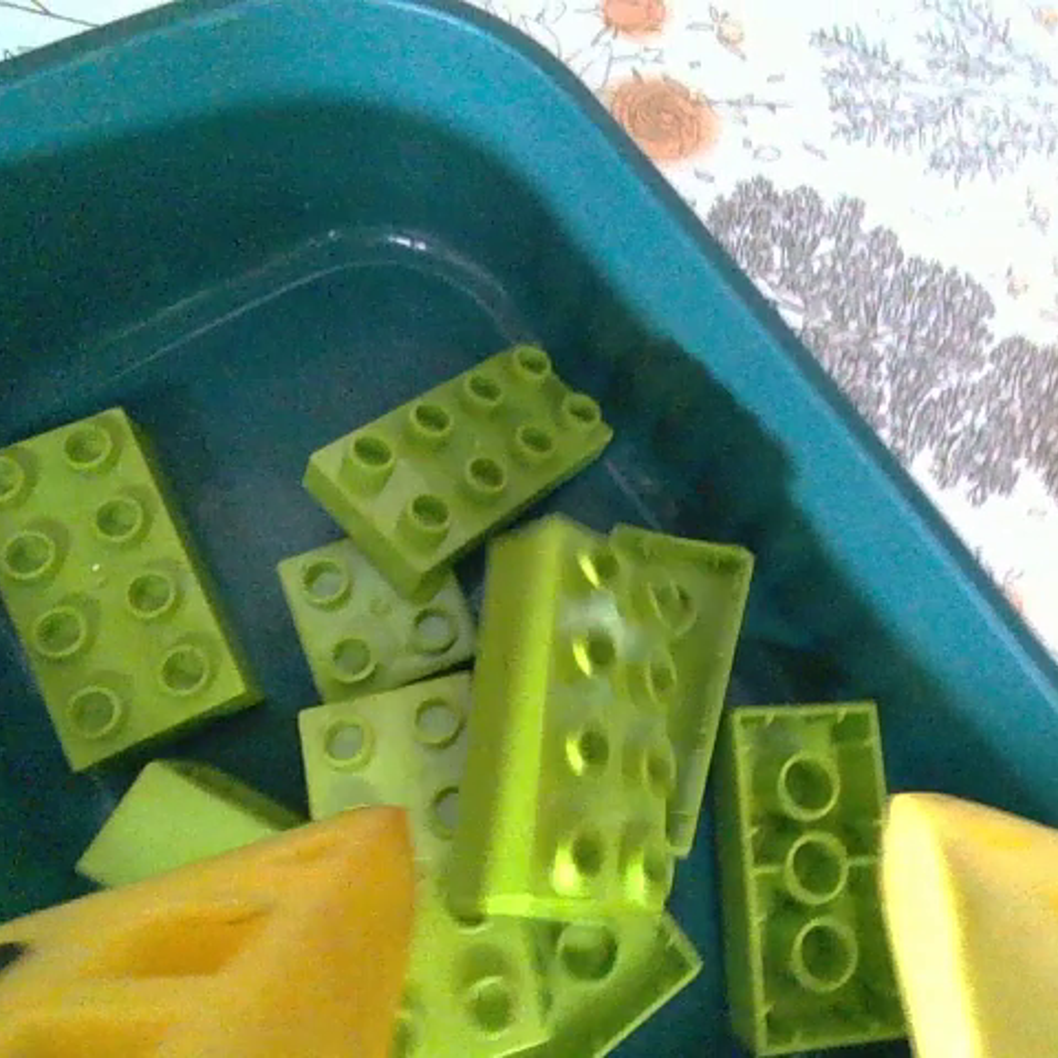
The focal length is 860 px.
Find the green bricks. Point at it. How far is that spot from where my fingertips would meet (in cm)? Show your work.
Where the fingertips would meet: at (650, 844), depth ≈ 9.4 cm
Green bricks: at (87, 585), depth ≈ 15.9 cm
Ahead = object depth - fingertip depth = 15.9 - 9.4 = 6.5 cm
Right of the fingertips ≈ -10.4 cm
Down from the fingertips ≈ -2.4 cm
Distance = √(ahead² + right² + down²) = √(6.5² + (-10.4)² + (-2.4)²) = 12.5 cm
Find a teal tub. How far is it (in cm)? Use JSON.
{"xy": [252, 133], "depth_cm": 16.7}
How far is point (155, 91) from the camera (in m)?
0.15
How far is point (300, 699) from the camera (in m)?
0.18
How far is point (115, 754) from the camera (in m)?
0.15
